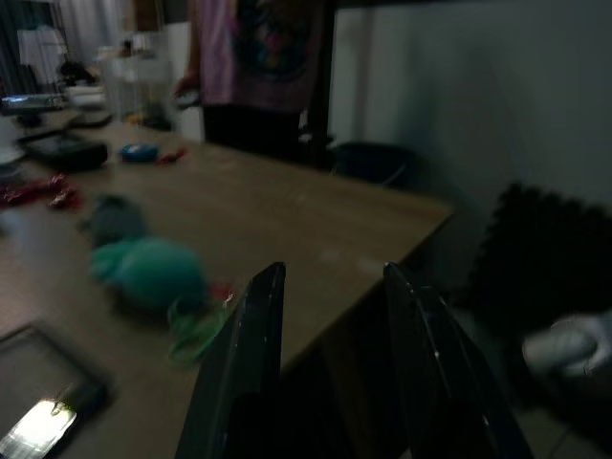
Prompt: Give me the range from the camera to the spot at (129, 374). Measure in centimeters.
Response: The depth is 29.6 centimeters.

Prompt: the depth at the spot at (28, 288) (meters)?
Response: Close to 0.390 meters.

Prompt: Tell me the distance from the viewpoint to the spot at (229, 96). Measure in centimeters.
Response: Somewhere near 112.5 centimeters.

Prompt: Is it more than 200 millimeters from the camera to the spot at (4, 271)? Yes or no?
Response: yes

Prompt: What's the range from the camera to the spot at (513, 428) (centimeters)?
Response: Roughly 6.1 centimeters from the viewpoint.

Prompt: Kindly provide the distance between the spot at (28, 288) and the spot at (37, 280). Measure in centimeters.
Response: ~1.4 centimeters

